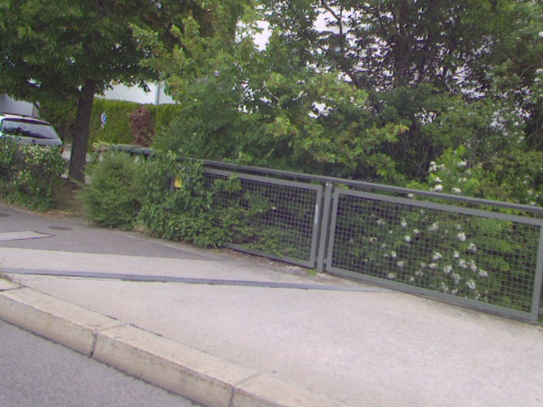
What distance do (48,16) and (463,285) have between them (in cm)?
702

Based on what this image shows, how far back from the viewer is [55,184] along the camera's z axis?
9645mm

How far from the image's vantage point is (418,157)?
31.0ft

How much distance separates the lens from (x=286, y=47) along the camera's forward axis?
7301 millimetres

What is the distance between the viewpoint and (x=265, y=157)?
7.35 meters

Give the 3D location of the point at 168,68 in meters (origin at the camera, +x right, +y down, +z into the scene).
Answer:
(-1.57, -2.00, 8.72)

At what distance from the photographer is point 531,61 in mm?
7962

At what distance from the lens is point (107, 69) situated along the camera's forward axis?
12.1 metres

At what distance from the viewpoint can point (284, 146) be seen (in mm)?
7743

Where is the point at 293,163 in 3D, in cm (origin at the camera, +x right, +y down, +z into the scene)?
(29, -50, 727)

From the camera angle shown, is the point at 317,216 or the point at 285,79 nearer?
the point at 317,216

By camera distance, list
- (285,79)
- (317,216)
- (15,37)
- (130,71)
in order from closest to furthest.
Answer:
(317,216)
(285,79)
(15,37)
(130,71)

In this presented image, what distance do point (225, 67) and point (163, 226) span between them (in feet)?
7.50

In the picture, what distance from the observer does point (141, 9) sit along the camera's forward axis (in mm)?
9756

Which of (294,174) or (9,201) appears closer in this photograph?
(294,174)

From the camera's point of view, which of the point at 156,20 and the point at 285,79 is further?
the point at 156,20

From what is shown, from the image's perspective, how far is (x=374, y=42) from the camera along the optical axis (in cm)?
811

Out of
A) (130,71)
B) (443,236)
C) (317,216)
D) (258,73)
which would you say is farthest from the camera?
(130,71)

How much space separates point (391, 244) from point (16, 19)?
6550 mm

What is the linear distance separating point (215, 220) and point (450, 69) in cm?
447

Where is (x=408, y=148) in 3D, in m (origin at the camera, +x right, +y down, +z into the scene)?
(2.30, -0.89, 9.24)

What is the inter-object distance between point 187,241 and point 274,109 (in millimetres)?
2024

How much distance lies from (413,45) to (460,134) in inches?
67.6
